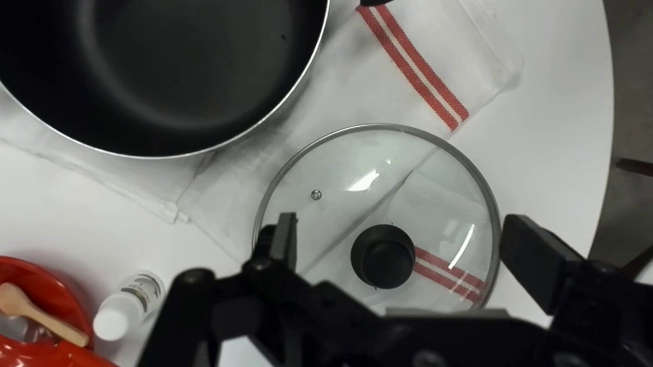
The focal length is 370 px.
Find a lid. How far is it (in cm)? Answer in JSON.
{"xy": [386, 192], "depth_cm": 38.1}
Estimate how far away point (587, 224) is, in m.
0.396
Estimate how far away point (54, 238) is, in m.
0.387
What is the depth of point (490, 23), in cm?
37.0
